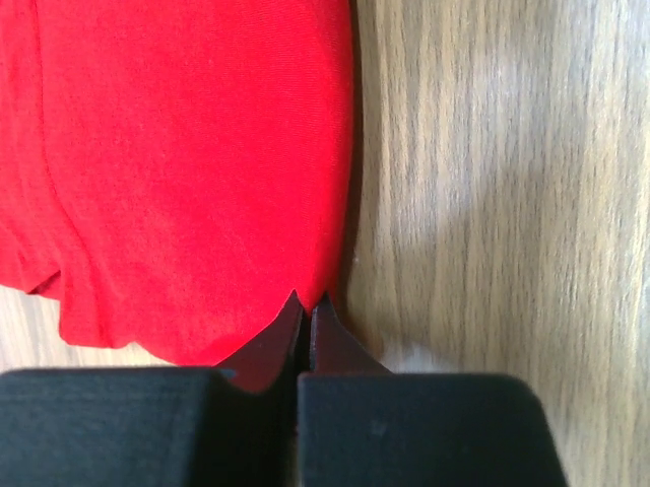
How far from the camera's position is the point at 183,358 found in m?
0.212

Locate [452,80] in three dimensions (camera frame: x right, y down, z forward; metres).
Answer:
(0.037, -0.049, 0.116)

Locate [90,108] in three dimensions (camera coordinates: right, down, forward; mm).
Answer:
(-124, -74, 207)

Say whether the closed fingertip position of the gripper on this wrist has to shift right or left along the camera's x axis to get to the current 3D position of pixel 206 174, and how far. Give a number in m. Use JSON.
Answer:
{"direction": "left", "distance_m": 0.048}

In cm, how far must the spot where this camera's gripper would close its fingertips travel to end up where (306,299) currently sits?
1.7

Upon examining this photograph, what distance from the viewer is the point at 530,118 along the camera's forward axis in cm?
10.7

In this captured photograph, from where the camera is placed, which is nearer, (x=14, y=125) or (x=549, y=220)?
(x=549, y=220)

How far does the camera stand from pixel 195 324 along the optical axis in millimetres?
203

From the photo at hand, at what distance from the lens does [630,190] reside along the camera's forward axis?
98 mm

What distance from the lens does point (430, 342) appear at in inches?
5.40

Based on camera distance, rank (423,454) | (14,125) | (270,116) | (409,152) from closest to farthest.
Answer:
1. (423,454)
2. (409,152)
3. (270,116)
4. (14,125)

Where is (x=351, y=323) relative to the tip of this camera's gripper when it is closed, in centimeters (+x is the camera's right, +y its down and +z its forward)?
(1.6, 1.0, 0.5)

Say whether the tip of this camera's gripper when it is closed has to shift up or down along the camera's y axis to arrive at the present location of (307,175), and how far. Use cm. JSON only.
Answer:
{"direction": "up", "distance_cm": 4.6}

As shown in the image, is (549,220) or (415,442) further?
(549,220)

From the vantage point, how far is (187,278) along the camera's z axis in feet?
0.651

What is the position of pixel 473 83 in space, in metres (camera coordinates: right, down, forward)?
(0.042, -0.047, 0.113)

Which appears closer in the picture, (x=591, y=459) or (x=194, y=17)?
(x=591, y=459)

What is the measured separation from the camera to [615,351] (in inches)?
4.21

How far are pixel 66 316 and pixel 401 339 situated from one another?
0.233 m

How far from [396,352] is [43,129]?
9.43 inches

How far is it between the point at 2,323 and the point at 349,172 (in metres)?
0.431

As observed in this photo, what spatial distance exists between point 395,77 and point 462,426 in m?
0.117

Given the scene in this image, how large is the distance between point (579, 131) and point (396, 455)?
0.104 metres

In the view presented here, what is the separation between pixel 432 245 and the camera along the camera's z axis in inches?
5.10

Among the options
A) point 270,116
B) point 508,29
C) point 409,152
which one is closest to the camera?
point 508,29

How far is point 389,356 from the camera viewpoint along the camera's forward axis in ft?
0.483

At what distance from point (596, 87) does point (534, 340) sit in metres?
0.071
